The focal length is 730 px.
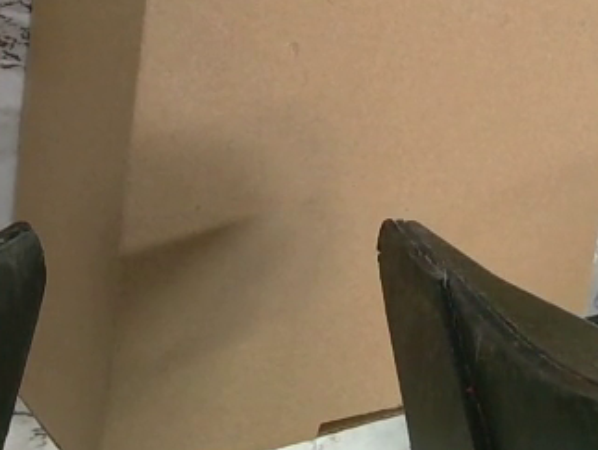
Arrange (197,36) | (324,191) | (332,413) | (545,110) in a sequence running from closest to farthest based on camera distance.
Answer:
(197,36), (324,191), (332,413), (545,110)

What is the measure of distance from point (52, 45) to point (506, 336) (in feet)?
0.418

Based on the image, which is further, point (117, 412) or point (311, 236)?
point (311, 236)

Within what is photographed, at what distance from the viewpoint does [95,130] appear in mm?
150

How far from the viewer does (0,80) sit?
7.08 inches

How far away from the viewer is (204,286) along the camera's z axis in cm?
15.7

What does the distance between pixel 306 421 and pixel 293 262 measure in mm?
43

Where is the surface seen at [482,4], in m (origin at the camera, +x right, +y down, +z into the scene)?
(0.048, -0.058, 0.190)

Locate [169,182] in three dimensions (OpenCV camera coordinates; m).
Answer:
(-0.026, -0.009, 0.146)

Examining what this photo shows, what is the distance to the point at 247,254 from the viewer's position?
16.2 cm

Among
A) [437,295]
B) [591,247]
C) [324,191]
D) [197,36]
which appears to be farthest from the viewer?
[591,247]

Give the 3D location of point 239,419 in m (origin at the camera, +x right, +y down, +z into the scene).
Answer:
(-0.014, 0.045, 0.173)

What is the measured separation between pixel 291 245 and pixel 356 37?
0.165 feet

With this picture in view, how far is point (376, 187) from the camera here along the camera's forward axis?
0.598ft

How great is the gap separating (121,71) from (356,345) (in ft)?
0.308

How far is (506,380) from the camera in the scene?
0.281ft

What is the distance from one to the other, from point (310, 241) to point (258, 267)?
0.050 ft

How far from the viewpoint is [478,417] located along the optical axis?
0.315 ft

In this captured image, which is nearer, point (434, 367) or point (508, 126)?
point (434, 367)

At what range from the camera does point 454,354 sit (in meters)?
0.105

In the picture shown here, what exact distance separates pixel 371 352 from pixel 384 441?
0.135 metres

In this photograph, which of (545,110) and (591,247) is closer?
(545,110)

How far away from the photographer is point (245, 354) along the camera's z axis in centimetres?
16.9
